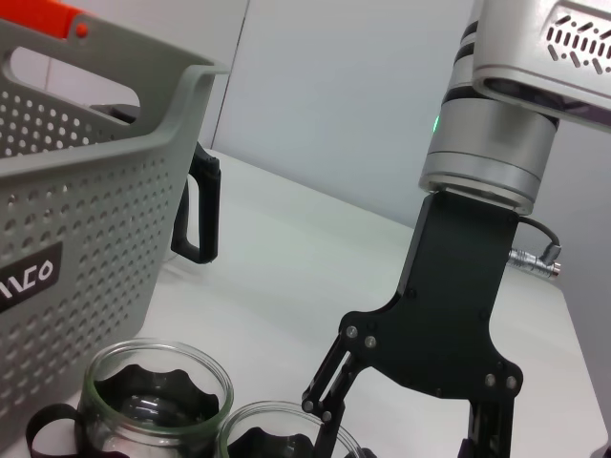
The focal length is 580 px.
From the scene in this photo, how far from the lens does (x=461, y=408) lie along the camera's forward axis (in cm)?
45.1

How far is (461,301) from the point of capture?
0.868 ft

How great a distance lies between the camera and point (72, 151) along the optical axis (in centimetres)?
23.1

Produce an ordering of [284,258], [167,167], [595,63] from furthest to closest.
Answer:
[284,258]
[167,167]
[595,63]

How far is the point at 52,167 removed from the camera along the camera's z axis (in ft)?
0.705

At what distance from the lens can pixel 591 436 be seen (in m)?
0.473

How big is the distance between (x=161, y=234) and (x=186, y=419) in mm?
112

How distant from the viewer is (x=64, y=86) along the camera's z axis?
0.761 metres

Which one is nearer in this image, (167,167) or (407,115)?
(167,167)

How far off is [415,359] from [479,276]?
0.156 ft

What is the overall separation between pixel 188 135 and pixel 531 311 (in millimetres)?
520

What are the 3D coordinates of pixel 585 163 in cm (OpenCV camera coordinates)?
(38.8, -9.4, 79.7)

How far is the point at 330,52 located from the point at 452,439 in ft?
2.009

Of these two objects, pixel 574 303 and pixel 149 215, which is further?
pixel 574 303

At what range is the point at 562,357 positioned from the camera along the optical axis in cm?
60.2

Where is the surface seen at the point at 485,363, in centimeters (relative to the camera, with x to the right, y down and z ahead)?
(8.4, 5.9, 26.5)

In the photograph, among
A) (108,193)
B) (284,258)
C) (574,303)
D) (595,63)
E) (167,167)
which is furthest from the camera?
(574,303)

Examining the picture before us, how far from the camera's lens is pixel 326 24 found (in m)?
0.851

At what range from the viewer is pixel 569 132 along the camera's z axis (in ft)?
2.605

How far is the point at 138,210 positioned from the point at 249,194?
0.476 m

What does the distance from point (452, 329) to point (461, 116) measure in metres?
0.096

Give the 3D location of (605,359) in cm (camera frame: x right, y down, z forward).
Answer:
(44.5, 18.4, 85.2)

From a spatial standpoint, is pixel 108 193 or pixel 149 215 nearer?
pixel 108 193
